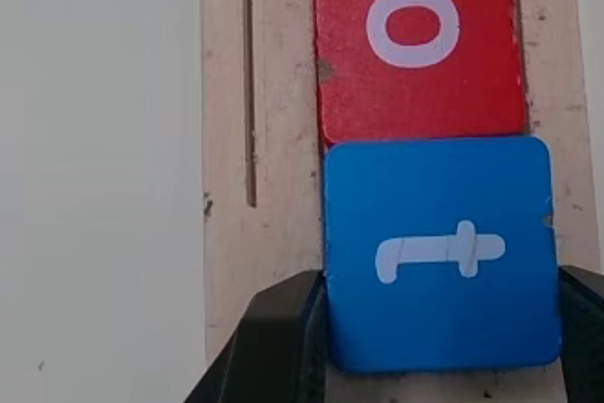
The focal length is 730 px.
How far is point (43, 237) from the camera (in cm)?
12.1
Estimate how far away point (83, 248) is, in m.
0.12
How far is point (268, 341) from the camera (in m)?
0.08
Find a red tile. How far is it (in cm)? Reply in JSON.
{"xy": [418, 41], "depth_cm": 10.5}
